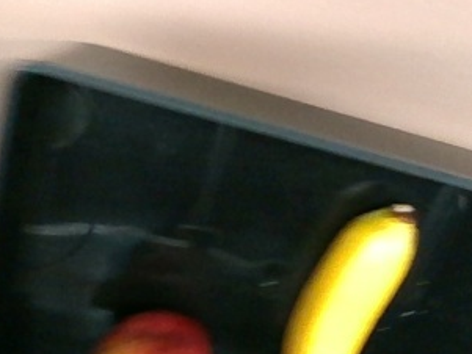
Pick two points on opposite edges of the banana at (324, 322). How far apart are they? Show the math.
Actual span ≈ 4.7 cm
Edges: (294, 310), (365, 338)
Apparent span = √((365 - 294)² + (338 - 310)²) = 76 px
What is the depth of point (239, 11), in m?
0.32
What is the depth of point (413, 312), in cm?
37.9
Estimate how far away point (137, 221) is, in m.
0.36
